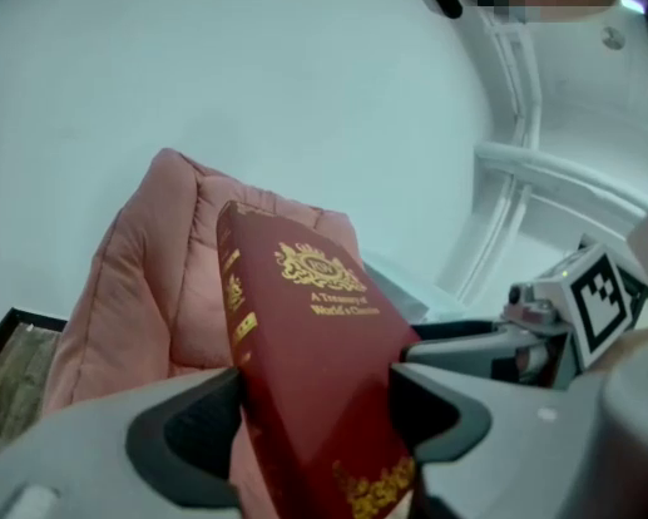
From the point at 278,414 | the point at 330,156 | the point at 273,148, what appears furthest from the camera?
the point at 330,156

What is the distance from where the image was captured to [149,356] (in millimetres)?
251

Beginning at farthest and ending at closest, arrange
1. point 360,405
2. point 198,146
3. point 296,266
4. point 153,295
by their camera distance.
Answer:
1. point 198,146
2. point 153,295
3. point 296,266
4. point 360,405

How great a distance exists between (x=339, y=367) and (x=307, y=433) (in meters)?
0.042

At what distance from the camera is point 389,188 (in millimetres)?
1133

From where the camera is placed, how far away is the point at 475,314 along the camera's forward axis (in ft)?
5.617

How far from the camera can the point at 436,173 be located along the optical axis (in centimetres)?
133.3

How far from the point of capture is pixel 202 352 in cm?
36.3

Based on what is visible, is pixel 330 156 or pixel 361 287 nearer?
pixel 361 287

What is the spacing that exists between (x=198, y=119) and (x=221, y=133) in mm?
97

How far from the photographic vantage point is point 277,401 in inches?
3.00

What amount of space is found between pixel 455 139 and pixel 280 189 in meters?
1.561

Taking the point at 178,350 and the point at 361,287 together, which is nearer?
the point at 361,287

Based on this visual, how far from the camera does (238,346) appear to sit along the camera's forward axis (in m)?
0.099

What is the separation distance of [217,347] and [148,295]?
20.6 cm

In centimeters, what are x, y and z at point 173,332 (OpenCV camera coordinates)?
(-34.0, 16.3, 33.2)

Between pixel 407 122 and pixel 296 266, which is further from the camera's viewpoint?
pixel 407 122

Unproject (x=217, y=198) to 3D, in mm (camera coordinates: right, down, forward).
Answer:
(-289, -174, 466)

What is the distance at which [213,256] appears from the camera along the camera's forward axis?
448 mm

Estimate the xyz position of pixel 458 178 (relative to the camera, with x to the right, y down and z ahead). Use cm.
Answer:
(125.2, -76.6, 153.7)

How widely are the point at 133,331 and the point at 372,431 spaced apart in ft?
1.293

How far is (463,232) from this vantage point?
2.034m

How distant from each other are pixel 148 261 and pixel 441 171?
1.831 metres
